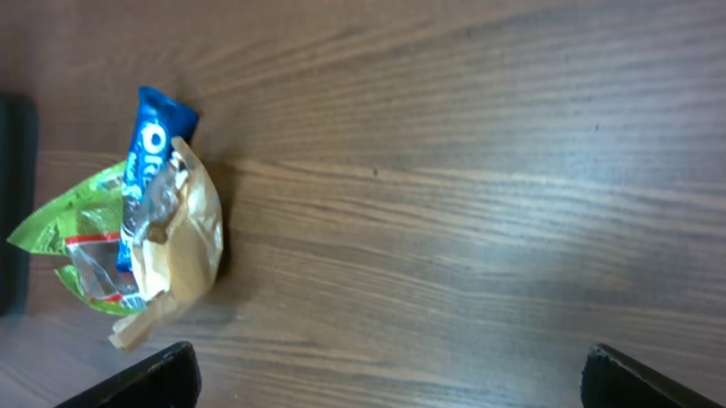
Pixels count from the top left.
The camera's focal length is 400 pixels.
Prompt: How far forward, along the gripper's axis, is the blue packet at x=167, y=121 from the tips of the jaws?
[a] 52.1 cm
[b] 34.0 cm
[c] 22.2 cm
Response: b

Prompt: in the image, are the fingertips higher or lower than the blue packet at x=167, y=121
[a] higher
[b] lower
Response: b

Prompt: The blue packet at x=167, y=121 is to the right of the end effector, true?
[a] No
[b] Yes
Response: a

